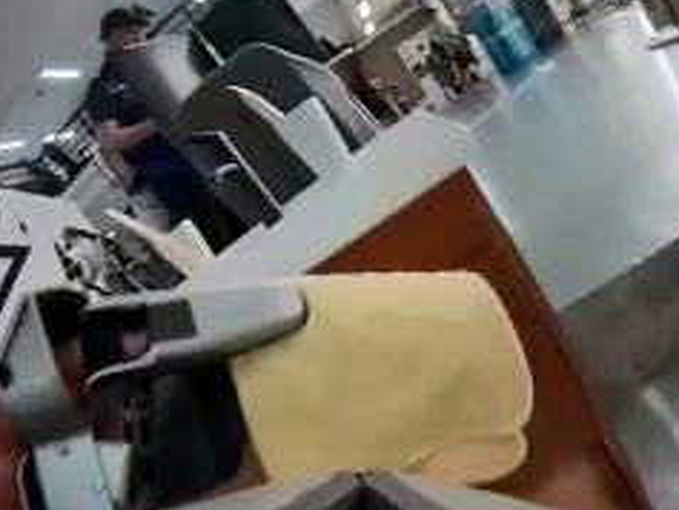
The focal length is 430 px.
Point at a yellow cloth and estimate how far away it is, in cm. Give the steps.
Pixel: (405, 371)
Endpoints: (236, 378), (528, 378)
Size in pixels = 528 - 236 = 292 px
Actual size ~ 14.8 cm
Depth = focal length * actual size / size in pixels = 430 * 14.8 / 292 = 21.8 cm
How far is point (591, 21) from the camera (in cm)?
399.2
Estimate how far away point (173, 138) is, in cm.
133.2
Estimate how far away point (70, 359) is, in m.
0.171
